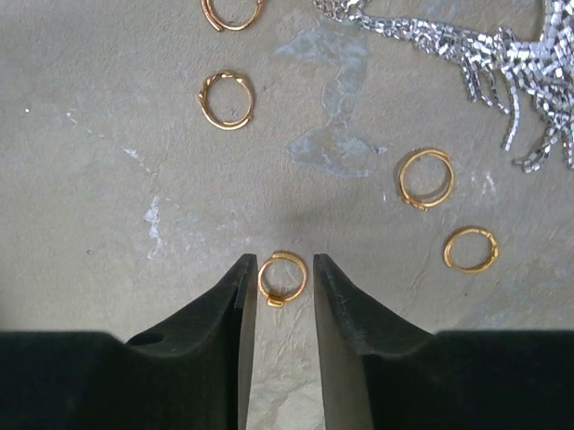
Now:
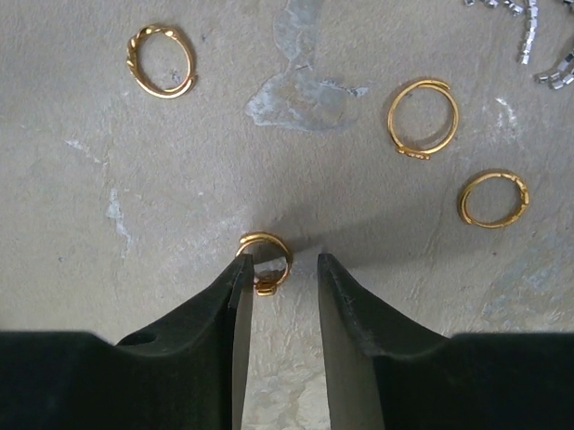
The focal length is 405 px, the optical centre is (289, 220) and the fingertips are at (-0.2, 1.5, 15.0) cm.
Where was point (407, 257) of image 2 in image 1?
[395, 289]
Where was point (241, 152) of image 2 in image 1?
[275, 182]
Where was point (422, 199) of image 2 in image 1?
[415, 242]
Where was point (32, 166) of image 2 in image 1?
[87, 166]
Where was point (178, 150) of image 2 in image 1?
[222, 173]
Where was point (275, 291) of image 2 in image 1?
[283, 305]
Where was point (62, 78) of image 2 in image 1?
[137, 98]
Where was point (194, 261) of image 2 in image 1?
[213, 269]
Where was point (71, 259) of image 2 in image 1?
[98, 253]
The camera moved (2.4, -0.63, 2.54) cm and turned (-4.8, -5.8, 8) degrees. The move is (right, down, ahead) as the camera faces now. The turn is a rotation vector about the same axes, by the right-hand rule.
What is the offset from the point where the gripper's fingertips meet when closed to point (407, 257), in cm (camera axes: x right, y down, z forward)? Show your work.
Same point in image 1: (395, 289)
Lens distortion: small
Without the rotation = (395, 289) rotated by (4.8, 5.8, -8) degrees = (445, 238)
Parallax in x = 445 - 407 = 38 px
Pixels from centre = 445 - 289 = 156 px
Depth = (focal length * move right - pixels from centre * move ahead) / parallax = (405 * 2.4 - 156 * 2.54) / 38 = (972 - 396.24) / 38 = 575.76 / 38 = 15.2 cm
Right of the camera = (x - centre x) * depth / focal length = (407 - 289) * 15.2 / 405 = 4.4 cm
Down from the camera = (y - centre y) * depth / focal length = (257 - 220) * 15.2 / 405 = 1.4 cm
From the fingertips = (right, down, depth) - fingertips = (4.4, 1.4, 15.2) - (-0.2, 1.5, 15.0) = (4.6, -0.1, 0.2) cm
Would the fingertips close on that exact spot? maybe
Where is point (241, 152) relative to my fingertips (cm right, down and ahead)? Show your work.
Same point in image 1: (275, 182)
Lens distortion: small
Without the rotation = (275, 182) rotated by (4.8, 5.8, -8) degrees = (308, 147)
Parallax in x = 308 - 241 = 67 px
Pixels from centre = 308 - 289 = 19 px
Depth = (focal length * move right - pixels from centre * move ahead) / parallax = (405 * 2.4 - 19 * 2.54) / 67 = (972 - 48.26) / 67 = 923.74 / 67 = 13.8 cm
Right of the camera = (x - centre x) * depth / focal length = (241 - 289) * 13.8 / 405 = -1.6 cm
Down from the camera = (y - centre y) * depth / focal length = (152 - 220) * 13.8 / 405 = -2.3 cm
From the fingertips = (right, down, depth) - fingertips = (-1.6, -2.3, 13.8) - (-0.2, 1.5, 15.0) = (-1.4, -3.8, -1.2) cm
Would the fingertips close on that exact spot? no
